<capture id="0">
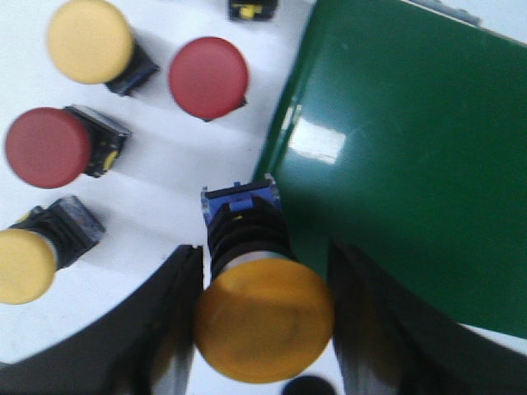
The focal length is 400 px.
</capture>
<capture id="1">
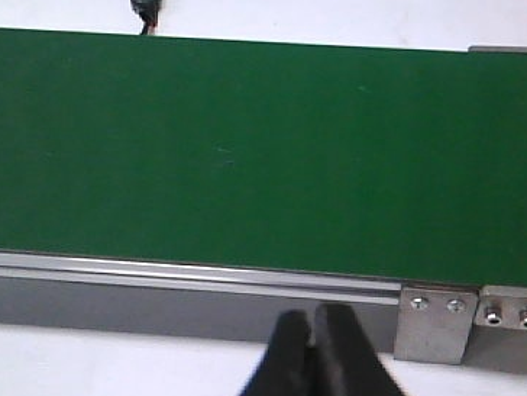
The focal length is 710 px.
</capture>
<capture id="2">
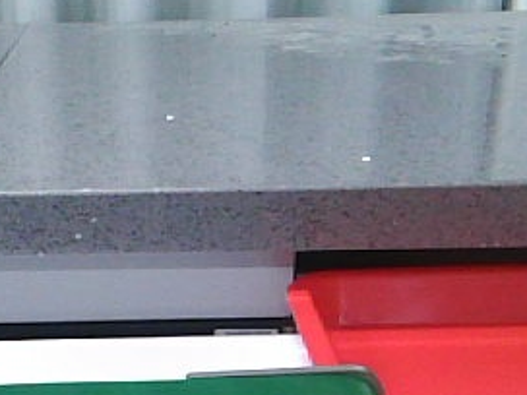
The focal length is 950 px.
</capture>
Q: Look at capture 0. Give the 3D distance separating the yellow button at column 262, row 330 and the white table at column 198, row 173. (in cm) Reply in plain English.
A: Close to 17.8 cm.
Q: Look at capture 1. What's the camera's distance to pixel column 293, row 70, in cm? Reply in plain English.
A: 38.6 cm or so.
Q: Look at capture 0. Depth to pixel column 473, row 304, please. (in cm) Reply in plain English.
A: The depth is 22.5 cm.
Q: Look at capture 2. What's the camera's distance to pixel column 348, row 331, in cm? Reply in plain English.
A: Estimated at 57.1 cm.
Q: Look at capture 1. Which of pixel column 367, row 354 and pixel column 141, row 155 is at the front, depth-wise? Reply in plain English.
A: I'd say pixel column 367, row 354.
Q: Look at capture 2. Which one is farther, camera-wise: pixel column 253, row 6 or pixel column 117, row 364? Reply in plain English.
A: Looks like pixel column 253, row 6.
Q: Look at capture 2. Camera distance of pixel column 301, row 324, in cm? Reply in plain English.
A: I'd say 51.8 cm.
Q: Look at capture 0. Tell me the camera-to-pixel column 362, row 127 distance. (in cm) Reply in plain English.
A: About 20.4 cm.
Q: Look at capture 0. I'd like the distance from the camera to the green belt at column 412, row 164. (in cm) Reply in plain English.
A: Its depth is about 20.9 cm.
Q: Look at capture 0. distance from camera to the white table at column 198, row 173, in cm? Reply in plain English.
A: Its depth is about 27.1 cm.
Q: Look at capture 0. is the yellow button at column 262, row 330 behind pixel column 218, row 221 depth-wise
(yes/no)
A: no
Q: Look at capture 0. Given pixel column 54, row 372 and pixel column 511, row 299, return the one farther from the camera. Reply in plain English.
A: Pixel column 511, row 299 is the more distant one.
